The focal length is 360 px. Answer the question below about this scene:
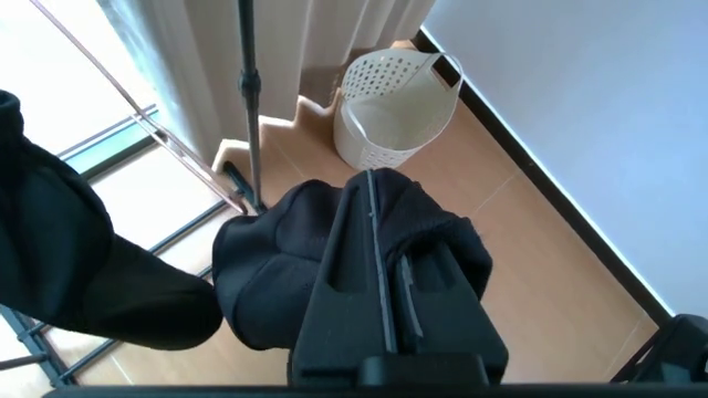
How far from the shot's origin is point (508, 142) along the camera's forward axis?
1506mm

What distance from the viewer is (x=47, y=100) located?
45.09 inches

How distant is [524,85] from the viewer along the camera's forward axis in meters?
1.310

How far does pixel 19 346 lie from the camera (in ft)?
3.340

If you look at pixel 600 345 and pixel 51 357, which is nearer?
pixel 51 357

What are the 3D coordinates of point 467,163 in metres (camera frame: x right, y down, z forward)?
(0.488, -0.146, 1.494)

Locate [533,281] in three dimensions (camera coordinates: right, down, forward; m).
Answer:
(0.722, 0.328, 1.404)

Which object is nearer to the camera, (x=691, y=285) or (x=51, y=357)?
(x=51, y=357)

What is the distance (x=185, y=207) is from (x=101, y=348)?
0.478 metres

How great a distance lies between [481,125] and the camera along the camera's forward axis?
61.55 inches

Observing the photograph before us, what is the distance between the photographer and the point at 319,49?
1077 mm

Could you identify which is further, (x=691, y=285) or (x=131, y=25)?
(x=691, y=285)

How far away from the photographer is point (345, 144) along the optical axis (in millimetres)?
1250

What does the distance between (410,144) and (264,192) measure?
0.557m

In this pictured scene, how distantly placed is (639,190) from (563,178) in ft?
0.827

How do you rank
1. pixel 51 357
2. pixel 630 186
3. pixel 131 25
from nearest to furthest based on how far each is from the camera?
pixel 131 25
pixel 51 357
pixel 630 186

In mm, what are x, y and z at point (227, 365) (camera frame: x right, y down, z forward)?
(-381, 521, 1110)

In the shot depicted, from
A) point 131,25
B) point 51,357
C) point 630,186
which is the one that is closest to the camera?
point 131,25

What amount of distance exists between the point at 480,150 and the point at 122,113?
1.355 m

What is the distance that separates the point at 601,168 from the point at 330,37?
1.042 meters

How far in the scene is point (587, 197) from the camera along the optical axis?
4.503 ft

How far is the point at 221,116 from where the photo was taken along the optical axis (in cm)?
111.8

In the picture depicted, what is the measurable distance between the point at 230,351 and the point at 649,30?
1.506 metres
